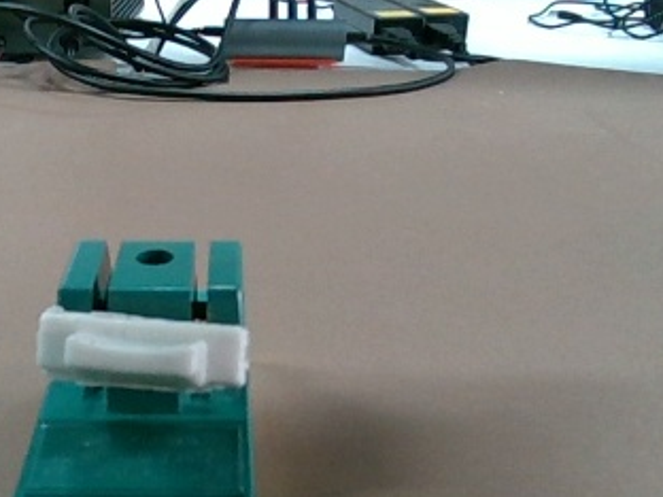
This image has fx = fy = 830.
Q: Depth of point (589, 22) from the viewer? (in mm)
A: 864mm from the camera.
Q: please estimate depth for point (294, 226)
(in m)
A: 0.342m, roughly.
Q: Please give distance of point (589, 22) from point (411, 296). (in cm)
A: It comes to 66.0cm.
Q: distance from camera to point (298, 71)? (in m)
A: That's 0.608m.
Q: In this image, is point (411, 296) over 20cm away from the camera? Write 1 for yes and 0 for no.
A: 1
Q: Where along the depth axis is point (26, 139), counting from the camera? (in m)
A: I'd say 0.435m.
